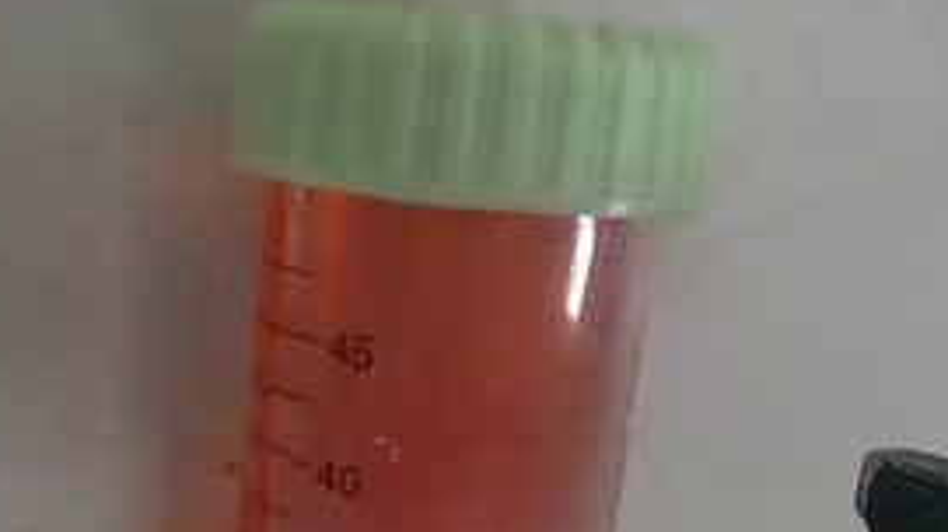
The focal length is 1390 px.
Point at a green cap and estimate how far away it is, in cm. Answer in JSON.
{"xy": [386, 99], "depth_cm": 9.8}
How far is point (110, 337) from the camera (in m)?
0.121
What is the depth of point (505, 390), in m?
0.105
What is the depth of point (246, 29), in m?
0.117
